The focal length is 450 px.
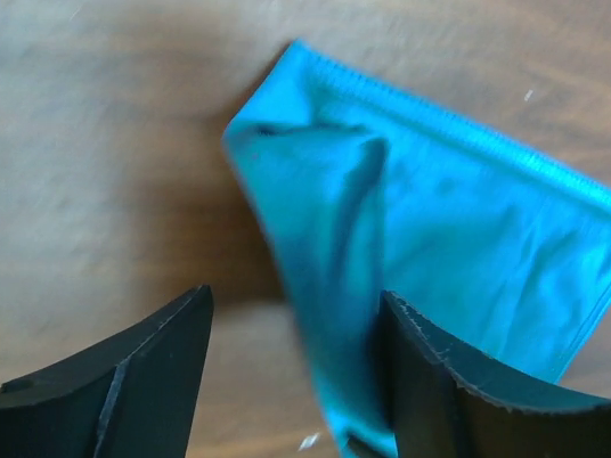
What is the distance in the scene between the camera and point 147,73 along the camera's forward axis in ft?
0.430

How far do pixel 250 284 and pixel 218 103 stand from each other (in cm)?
6.4

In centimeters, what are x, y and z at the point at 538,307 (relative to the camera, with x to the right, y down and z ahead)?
(10.4, 3.5, 19.5)

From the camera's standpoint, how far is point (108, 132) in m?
0.135

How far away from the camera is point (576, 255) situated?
0.190m

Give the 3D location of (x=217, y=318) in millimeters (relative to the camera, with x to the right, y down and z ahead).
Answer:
(-32, 33, 165)

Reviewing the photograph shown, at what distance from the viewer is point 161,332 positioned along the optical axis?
104 millimetres

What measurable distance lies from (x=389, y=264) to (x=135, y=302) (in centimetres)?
9.3

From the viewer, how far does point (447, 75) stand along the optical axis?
15.2cm

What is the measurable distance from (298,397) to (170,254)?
8.2cm

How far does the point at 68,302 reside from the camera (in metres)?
0.150

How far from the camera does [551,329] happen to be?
20.2 centimetres

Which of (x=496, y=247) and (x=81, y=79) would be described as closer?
(x=81, y=79)

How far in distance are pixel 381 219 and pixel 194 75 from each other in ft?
0.260

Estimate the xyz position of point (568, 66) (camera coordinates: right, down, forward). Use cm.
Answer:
(9.8, -6.1, 16.1)

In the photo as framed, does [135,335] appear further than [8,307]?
No

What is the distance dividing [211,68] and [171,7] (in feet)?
0.064

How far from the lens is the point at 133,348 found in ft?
0.308

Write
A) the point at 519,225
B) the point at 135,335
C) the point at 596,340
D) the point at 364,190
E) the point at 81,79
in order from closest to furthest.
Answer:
the point at 135,335
the point at 81,79
the point at 364,190
the point at 519,225
the point at 596,340

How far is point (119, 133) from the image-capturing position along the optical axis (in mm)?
135

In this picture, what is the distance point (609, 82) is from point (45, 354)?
0.231 meters

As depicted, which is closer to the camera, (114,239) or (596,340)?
(114,239)

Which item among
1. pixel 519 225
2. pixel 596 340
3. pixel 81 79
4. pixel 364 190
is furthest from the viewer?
pixel 596 340
